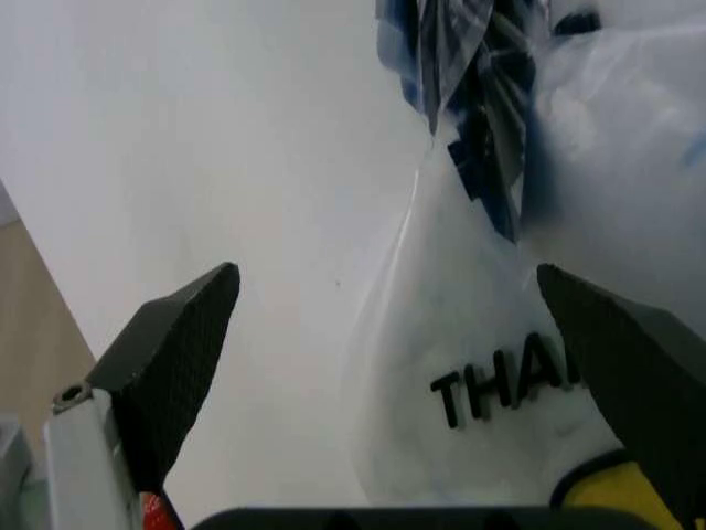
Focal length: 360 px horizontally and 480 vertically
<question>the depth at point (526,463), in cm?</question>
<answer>Roughly 19.1 cm from the viewpoint.</answer>
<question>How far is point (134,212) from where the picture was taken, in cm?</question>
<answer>Somewhere near 37.2 cm.</answer>
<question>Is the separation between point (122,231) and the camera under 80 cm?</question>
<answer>yes</answer>
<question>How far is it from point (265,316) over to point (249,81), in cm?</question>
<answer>My estimate is 13.9 cm.</answer>
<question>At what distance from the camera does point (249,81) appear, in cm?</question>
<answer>Close to 22.5 cm.</answer>
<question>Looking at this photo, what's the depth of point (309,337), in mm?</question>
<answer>About 273 mm.</answer>
